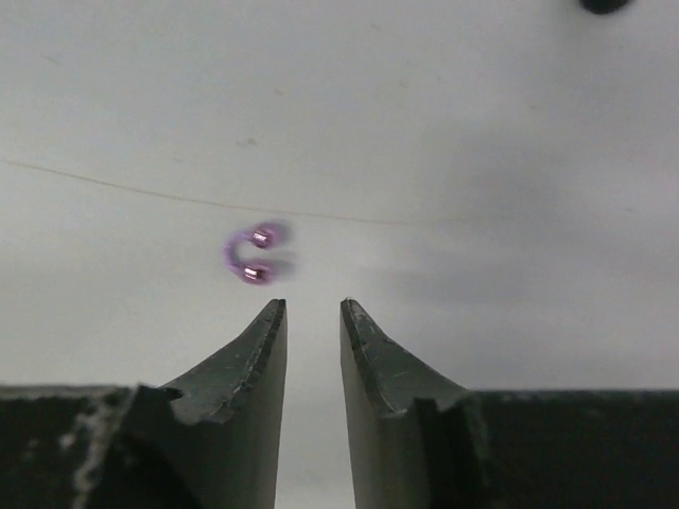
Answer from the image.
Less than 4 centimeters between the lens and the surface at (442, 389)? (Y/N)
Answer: N.
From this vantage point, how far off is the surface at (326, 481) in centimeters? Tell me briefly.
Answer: 29.3 centimeters or so.
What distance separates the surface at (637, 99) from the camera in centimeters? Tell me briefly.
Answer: Its depth is about 30.1 centimeters.
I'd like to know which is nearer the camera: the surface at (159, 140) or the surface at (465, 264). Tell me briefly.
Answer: Pretty sure it's the surface at (159, 140).
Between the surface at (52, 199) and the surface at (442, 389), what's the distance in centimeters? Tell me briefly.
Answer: Approximately 17.0 centimeters.
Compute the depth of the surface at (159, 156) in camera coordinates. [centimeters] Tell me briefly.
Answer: The surface at (159, 156) sits about 18.8 centimeters away.
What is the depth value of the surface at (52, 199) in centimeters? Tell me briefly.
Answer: 17.6 centimeters or so.
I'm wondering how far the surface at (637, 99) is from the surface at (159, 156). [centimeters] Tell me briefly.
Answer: Just about 29.5 centimeters.
